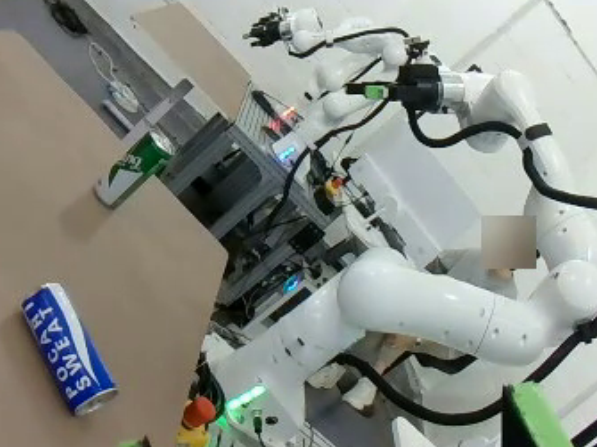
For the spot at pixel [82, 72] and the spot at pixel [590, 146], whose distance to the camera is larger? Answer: spot at pixel [590, 146]
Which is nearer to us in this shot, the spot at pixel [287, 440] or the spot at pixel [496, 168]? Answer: spot at pixel [287, 440]
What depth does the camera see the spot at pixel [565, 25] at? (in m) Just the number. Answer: 4.03
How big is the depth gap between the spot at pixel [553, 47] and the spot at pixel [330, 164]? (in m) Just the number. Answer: 0.83
